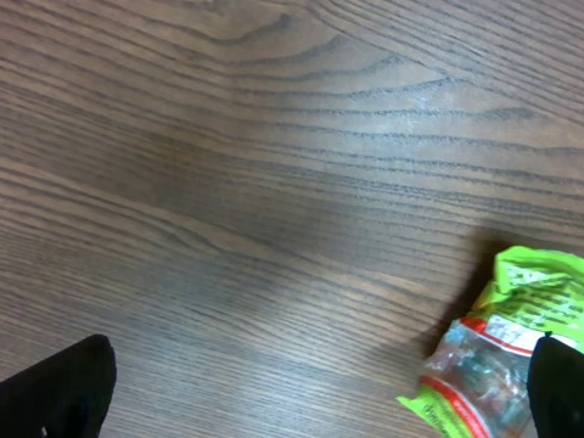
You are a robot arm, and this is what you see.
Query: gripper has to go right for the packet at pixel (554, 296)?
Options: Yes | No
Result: Yes
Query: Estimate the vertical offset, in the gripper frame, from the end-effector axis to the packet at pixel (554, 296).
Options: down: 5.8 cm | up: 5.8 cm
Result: down: 5.8 cm
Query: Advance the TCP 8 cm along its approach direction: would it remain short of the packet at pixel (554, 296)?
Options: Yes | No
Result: Yes
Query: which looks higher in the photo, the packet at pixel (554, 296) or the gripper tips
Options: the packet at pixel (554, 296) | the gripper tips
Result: the packet at pixel (554, 296)
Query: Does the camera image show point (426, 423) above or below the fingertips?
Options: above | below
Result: below
